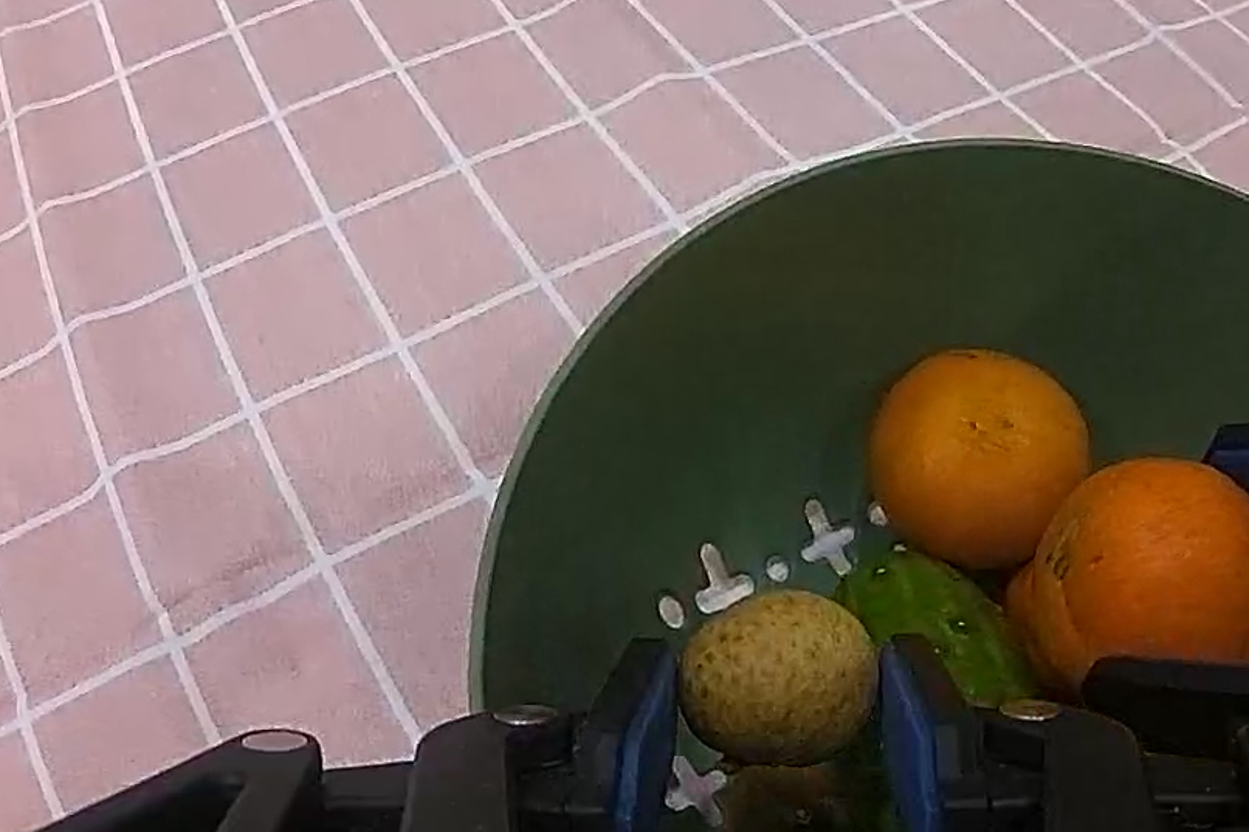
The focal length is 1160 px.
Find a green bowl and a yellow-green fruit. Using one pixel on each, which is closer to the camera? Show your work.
Green bowl: at (695, 442), depth ≈ 20.8 cm
Yellow-green fruit: at (781, 666), depth ≈ 15.4 cm
Comparison: 15.4 < 20.8
Answer: yellow-green fruit
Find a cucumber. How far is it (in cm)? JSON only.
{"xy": [902, 597], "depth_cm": 20.1}
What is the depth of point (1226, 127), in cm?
35.3
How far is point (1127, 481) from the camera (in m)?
0.178
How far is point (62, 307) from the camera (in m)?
0.252
